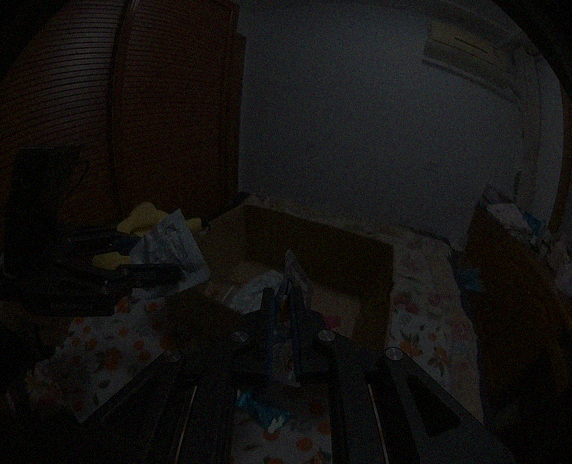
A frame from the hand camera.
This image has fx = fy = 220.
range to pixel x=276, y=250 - 456mm.
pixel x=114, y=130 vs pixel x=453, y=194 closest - Pixel x=114, y=130.
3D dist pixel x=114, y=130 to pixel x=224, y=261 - 717mm.
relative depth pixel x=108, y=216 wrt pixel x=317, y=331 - 632mm.
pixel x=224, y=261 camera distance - 416mm.
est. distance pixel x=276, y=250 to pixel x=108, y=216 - 772mm.
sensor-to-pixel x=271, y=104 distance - 1929mm.
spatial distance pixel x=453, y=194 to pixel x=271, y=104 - 1978mm.
